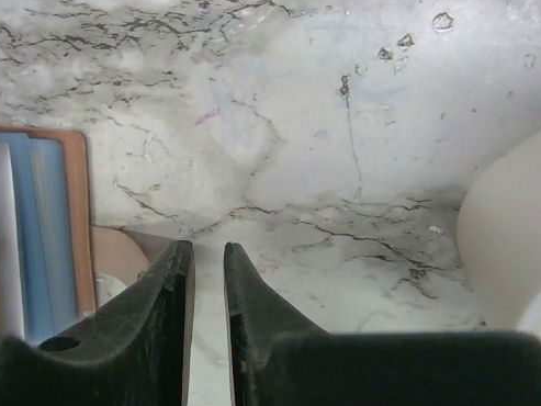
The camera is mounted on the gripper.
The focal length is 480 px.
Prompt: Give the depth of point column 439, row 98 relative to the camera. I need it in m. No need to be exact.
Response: 0.16

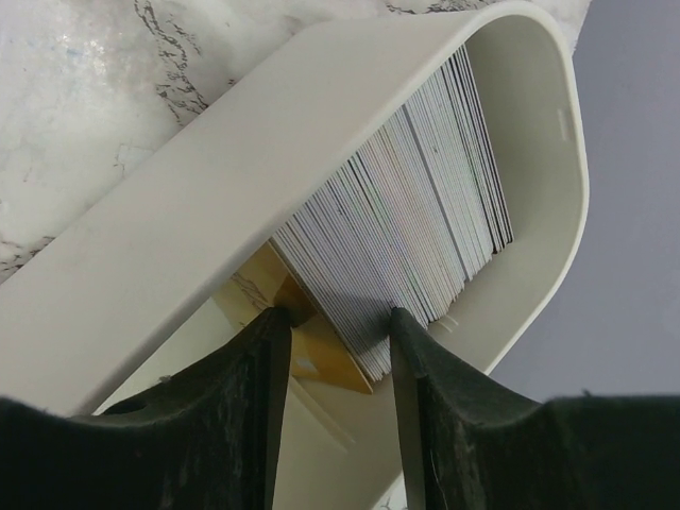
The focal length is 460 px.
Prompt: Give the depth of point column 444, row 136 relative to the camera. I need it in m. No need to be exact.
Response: 0.14

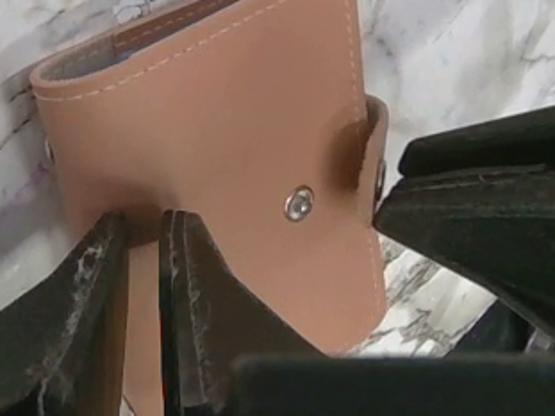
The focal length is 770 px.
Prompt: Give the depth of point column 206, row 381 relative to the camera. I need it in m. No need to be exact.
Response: 0.07

